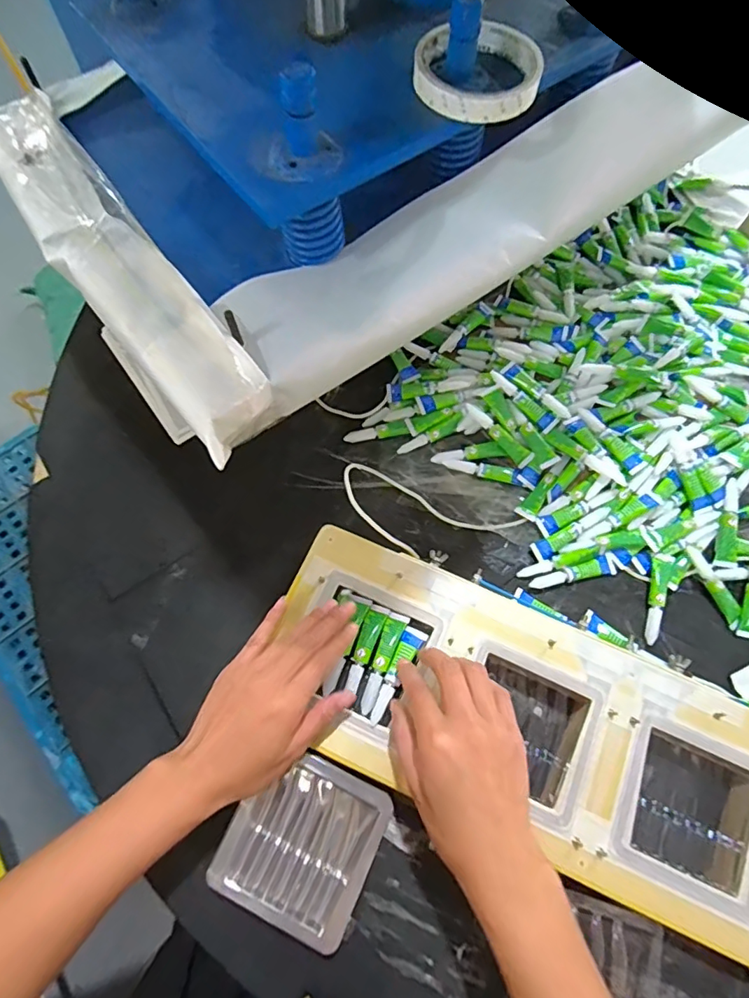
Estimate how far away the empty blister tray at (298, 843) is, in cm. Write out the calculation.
Edges: (342, 769), (265, 922)
Real span ≈ 12.6 cm
Apparent span = √((342 − 265)² + (922 − 769)²) = 171 px
Focal length ≈ 530 px
Depth = focal length × real span ÷ apparent span = 530 × 12.6 ÷ 171 = 39.1 cm
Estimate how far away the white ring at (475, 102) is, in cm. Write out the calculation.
Edges: (412, 73), (543, 73)
Real span ≈ 9.4 cm
Apparent span = 543 − 412 = 131 px
Depth = focal length × real span ÷ apparent span = 530 × 9.4 ÷ 131 = 38.0 cm
